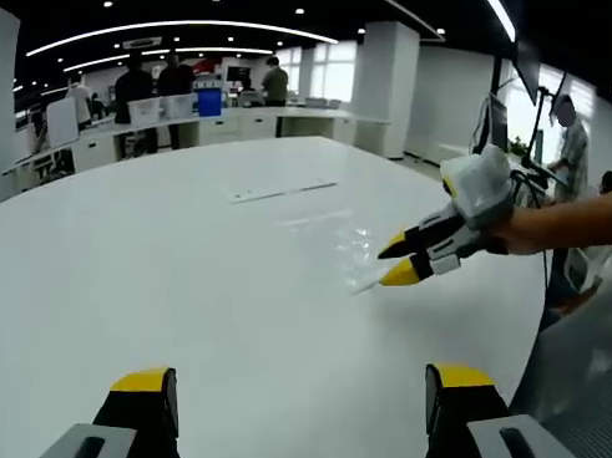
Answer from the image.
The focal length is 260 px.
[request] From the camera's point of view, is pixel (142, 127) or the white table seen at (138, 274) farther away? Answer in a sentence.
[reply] The more distant is pixel (142, 127).
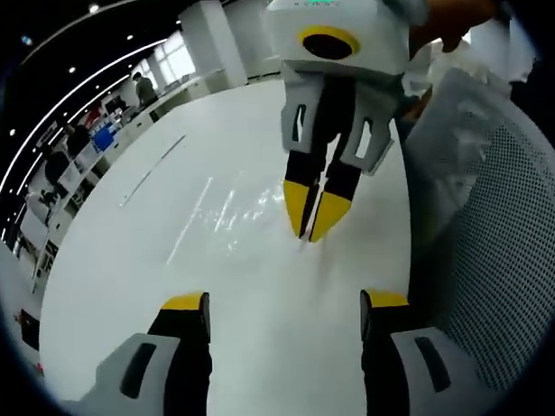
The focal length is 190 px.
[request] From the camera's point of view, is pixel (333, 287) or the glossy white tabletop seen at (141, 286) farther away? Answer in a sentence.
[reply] The more distant is the glossy white tabletop seen at (141, 286).
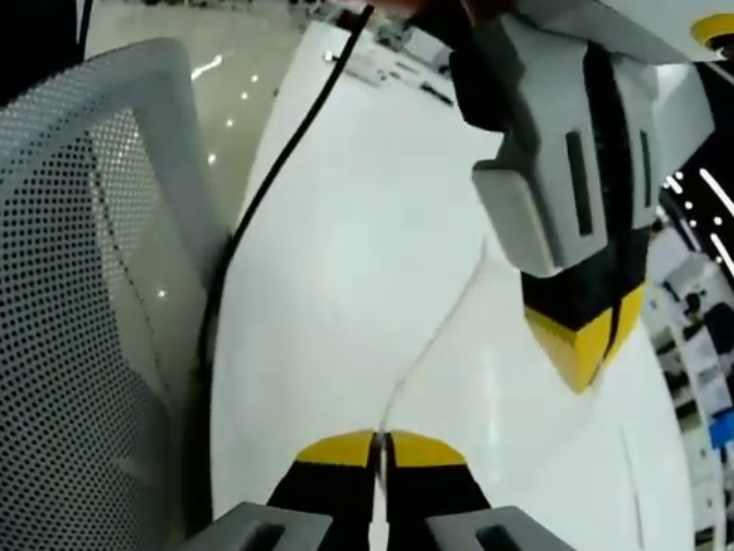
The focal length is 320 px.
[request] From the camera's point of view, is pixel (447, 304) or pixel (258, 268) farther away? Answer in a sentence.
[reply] The more distant is pixel (447, 304).
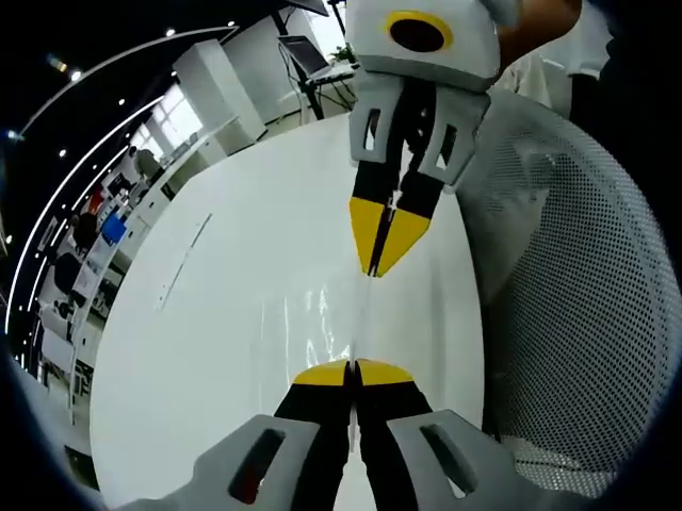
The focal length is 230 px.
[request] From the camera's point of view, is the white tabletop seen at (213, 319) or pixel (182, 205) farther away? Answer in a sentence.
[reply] The more distant is pixel (182, 205).
